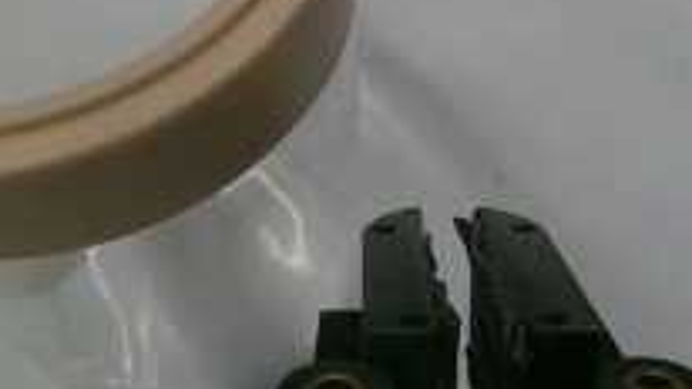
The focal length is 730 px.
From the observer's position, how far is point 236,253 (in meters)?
0.170

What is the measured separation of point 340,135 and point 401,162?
1.7cm

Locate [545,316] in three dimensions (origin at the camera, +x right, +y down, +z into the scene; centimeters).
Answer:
(2.0, 1.2, 7.2)

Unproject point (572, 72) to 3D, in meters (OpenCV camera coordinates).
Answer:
(0.061, -0.033, 0.193)

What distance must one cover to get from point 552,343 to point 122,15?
0.181 meters

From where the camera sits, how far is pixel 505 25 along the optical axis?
203mm

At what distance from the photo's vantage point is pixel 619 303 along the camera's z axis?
159 mm

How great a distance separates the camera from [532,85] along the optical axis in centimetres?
19.2

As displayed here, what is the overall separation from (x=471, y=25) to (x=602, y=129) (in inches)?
1.88

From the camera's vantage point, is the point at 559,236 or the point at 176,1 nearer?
the point at 559,236

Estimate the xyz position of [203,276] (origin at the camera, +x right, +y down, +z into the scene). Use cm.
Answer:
(-3.2, 1.9, 16.7)

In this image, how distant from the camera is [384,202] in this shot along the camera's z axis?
0.578 ft

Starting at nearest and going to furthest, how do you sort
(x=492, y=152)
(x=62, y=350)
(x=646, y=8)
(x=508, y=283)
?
(x=508, y=283), (x=62, y=350), (x=492, y=152), (x=646, y=8)

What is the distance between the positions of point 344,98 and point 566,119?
0.189 feet

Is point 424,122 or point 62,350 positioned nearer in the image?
point 62,350

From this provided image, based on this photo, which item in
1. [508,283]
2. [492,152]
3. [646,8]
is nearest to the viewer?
[508,283]

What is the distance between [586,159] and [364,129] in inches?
2.21

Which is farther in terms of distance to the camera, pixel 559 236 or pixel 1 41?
pixel 1 41

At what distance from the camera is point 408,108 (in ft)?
0.625

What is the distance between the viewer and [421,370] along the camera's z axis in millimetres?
74

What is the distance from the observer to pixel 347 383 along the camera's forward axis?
70 millimetres

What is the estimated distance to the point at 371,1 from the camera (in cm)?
21.1

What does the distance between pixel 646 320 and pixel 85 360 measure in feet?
0.401
